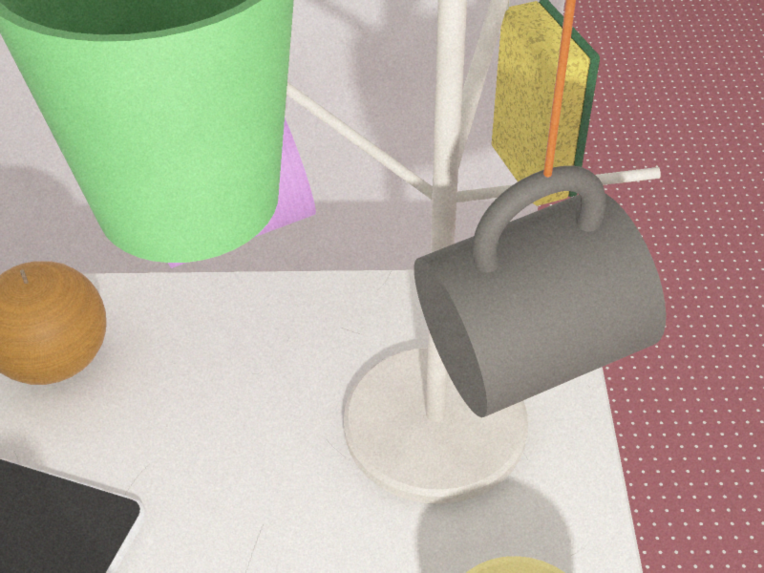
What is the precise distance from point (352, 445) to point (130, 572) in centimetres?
14.9

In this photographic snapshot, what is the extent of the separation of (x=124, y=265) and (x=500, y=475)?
618 millimetres

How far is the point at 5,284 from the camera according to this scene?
2.093 feet

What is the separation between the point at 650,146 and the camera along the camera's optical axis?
182.1 cm

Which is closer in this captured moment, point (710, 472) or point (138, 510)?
point (138, 510)

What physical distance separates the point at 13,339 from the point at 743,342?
116.1cm

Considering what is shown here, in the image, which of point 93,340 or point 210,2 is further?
point 93,340

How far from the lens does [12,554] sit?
580 millimetres

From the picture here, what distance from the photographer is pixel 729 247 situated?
5.371 ft

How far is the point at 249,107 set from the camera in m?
0.28

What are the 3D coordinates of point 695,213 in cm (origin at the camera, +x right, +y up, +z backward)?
(52.6, 12.3, -169.5)

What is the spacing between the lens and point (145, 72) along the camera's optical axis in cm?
25.0

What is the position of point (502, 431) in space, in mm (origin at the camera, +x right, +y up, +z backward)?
(75, -90, -628)

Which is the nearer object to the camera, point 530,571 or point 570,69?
point 530,571

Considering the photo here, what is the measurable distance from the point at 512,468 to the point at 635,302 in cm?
23.2

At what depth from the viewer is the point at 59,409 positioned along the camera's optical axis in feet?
2.17

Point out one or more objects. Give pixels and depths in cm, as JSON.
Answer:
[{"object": "mug", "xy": [541, 292], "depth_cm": 40.3}]

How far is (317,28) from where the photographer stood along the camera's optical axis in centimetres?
88.7
